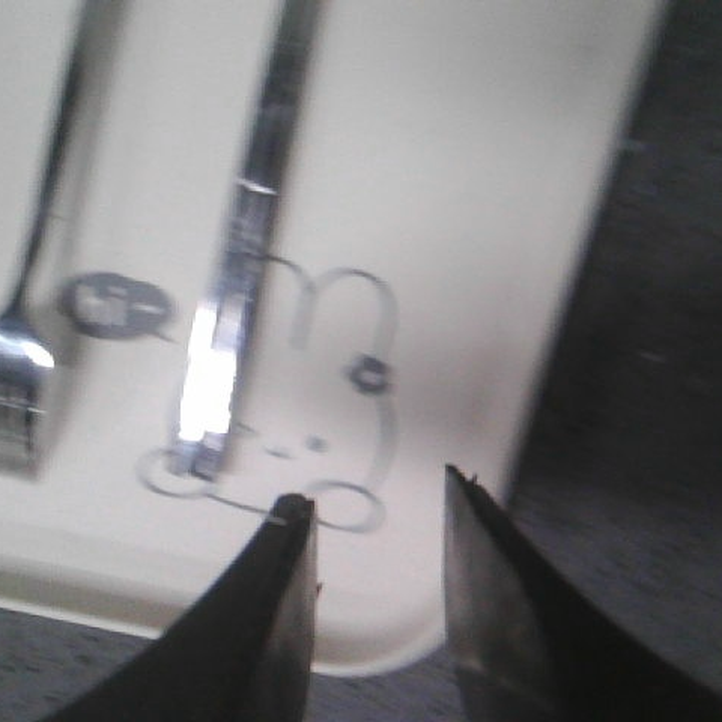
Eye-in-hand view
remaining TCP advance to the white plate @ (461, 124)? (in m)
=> 0.093 m more.
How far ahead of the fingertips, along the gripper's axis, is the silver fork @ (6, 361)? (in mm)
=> It's 76 mm.
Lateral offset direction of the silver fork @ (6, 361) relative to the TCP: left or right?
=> Left, I think.
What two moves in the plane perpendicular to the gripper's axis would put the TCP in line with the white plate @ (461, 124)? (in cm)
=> Move the gripper 1.8 cm right and 5.7 cm up.
